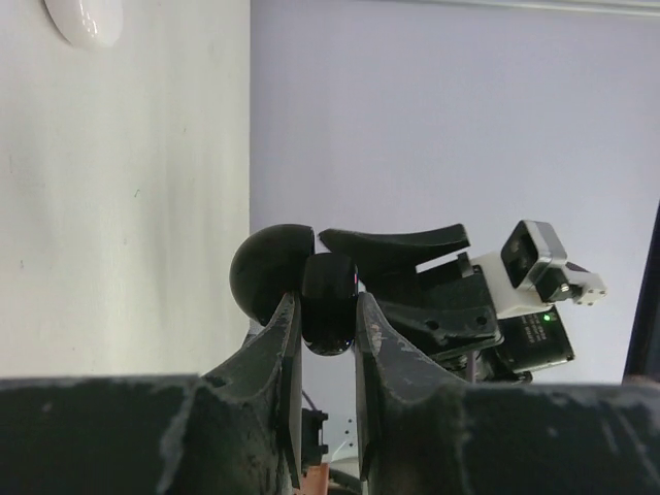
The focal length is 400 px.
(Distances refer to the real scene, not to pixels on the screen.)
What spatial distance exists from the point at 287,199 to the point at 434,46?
43.3 cm

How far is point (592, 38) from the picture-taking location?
81.8 cm

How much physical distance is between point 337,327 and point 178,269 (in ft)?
0.956

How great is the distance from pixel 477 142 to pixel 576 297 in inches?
24.87

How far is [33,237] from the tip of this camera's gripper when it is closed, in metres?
0.141

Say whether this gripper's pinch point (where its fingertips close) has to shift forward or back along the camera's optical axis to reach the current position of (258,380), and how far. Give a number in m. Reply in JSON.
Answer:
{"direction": "back", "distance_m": 0.076}

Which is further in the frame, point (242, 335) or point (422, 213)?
point (422, 213)

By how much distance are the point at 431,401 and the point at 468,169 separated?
88.5 cm

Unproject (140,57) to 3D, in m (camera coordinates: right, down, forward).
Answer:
(-0.141, -0.136, 0.286)

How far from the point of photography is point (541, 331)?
1.099 feet

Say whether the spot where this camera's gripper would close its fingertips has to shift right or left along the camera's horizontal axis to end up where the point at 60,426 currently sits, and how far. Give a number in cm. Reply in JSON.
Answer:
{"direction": "left", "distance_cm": 2.0}

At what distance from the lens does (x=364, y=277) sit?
1.088ft

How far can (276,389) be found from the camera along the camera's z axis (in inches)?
2.68

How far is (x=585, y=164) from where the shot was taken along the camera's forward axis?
869mm

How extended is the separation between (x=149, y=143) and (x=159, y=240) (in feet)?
0.258

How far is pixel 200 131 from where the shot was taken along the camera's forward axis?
0.441 metres

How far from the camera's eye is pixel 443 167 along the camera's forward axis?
2.812 feet

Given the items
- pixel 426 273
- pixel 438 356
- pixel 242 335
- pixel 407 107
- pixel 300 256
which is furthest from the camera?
pixel 407 107

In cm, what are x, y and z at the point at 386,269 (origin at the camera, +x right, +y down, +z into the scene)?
(4.1, 1.9, 33.0)

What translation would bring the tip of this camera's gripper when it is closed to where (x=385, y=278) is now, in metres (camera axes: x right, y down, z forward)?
(0.042, 0.007, 0.183)

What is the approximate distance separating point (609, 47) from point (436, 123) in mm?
388

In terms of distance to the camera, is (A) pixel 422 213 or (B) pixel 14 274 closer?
(B) pixel 14 274

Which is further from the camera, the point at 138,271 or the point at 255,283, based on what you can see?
the point at 138,271

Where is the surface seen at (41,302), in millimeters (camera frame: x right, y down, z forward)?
(-139, 26, 188)

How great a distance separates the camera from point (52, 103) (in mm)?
191

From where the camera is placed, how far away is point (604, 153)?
86.6 centimetres

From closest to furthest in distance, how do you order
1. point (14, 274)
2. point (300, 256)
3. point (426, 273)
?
point (300, 256) → point (14, 274) → point (426, 273)
